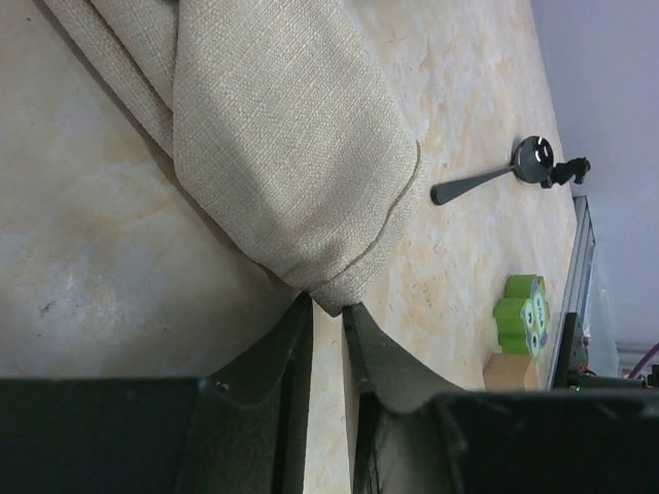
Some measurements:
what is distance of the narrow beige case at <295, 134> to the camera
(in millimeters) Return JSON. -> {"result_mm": 123}
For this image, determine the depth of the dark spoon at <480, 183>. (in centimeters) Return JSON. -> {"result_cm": 29.2}
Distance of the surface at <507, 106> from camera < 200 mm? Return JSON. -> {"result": false}
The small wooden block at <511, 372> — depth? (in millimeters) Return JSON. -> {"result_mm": 275}
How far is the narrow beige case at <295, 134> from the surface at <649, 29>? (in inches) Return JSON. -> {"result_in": 20.8}
